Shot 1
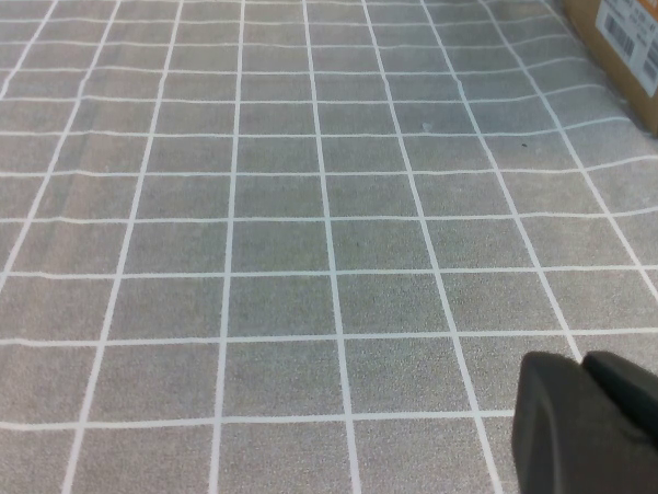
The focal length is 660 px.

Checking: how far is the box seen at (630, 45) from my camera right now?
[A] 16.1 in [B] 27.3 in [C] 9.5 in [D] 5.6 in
[A] 16.1 in
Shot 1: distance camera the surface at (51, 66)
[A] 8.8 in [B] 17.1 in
[B] 17.1 in
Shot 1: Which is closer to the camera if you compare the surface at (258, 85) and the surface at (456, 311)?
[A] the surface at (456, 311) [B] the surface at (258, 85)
[A] the surface at (456, 311)
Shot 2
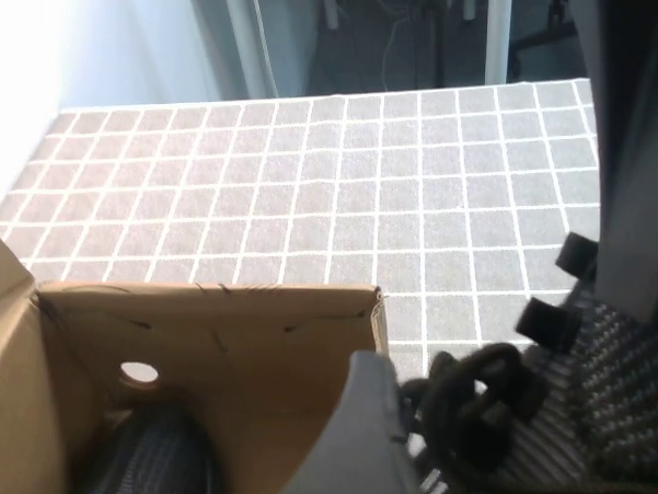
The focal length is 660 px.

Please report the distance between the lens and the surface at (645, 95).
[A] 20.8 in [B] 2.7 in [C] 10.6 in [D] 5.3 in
[D] 5.3 in
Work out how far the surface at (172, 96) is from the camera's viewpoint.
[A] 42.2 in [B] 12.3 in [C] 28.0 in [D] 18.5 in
[A] 42.2 in
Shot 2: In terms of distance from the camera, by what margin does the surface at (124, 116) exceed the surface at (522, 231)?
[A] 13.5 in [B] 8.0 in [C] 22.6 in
[B] 8.0 in
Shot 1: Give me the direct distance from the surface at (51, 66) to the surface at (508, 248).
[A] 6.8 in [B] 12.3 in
[B] 12.3 in
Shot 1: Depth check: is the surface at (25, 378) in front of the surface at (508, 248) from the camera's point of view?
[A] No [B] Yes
[B] Yes
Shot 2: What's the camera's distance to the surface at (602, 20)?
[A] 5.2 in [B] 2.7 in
[A] 5.2 in
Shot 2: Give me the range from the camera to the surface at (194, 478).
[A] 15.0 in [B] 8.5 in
[A] 15.0 in
